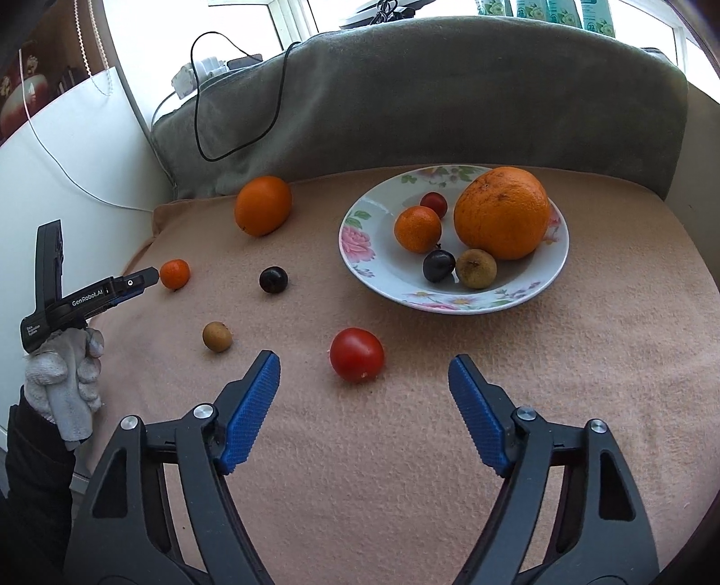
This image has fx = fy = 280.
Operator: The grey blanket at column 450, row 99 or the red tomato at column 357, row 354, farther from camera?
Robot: the grey blanket
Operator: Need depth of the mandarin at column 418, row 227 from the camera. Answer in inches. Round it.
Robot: 8 inches
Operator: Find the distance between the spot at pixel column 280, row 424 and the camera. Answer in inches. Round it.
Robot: 6 inches
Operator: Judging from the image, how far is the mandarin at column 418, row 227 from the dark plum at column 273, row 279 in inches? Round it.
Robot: 5 inches
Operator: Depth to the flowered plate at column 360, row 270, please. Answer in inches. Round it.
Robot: 7 inches
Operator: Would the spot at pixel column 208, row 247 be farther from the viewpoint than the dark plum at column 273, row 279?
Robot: yes
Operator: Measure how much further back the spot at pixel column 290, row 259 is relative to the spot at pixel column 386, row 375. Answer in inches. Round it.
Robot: 4 inches
